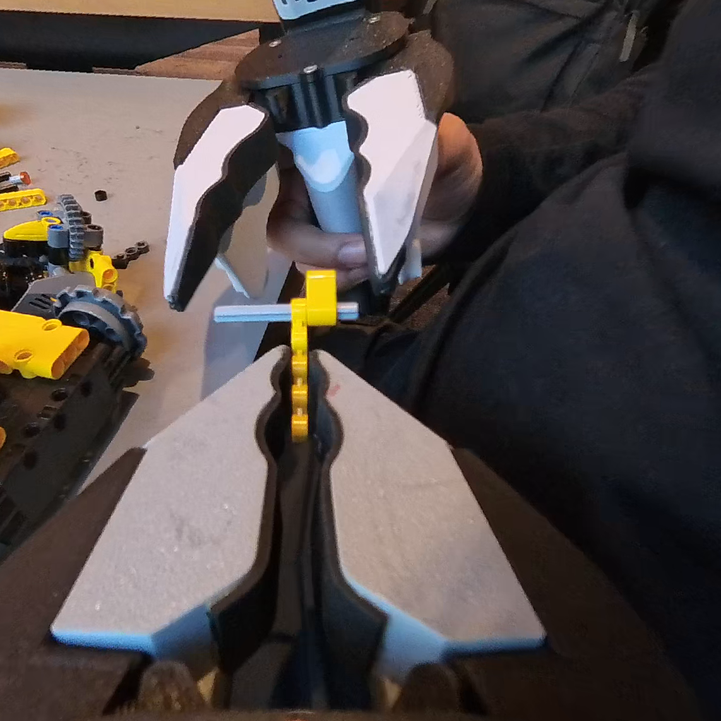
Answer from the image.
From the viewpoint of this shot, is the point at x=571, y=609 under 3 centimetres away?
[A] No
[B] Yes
A
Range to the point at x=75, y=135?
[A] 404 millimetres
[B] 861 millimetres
A
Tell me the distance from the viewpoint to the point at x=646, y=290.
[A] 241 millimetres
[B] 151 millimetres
B
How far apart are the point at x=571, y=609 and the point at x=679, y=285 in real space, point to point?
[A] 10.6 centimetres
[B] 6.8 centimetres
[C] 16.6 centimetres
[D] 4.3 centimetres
A
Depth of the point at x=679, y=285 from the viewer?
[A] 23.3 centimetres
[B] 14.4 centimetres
B
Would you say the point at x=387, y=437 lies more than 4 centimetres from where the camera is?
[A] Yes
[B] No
A
